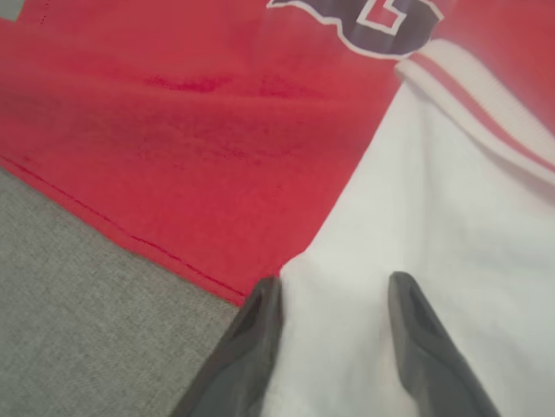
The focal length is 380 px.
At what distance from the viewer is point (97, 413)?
0.109 metres

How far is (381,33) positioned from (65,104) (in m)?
0.128

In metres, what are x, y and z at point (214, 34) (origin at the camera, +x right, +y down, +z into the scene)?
(-0.028, -0.078, 0.176)

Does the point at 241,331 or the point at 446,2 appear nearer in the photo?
the point at 241,331

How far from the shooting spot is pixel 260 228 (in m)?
0.124

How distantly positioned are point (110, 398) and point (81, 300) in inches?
1.33

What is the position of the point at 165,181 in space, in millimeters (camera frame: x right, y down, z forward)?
(-39, -9, 140)

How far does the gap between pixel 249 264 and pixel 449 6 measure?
0.434ft

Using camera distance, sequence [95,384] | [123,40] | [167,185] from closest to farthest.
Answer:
[95,384]
[167,185]
[123,40]

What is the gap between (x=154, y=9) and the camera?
0.199 metres

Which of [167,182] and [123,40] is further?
[123,40]

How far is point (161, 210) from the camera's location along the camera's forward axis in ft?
0.446

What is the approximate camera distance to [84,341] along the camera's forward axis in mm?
121

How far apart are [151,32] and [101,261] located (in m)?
0.114

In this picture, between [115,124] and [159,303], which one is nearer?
[159,303]

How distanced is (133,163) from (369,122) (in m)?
0.088

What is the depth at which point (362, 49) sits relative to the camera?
149mm

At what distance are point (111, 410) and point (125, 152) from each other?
3.46 inches

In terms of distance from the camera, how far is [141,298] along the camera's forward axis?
12.3 centimetres

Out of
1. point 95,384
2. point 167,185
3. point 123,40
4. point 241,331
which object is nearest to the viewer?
point 241,331

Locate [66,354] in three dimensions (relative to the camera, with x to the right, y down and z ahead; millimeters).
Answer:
(-64, 44, 121)

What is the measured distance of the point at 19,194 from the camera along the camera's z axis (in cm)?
16.1

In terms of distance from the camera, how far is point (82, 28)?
19.8 centimetres
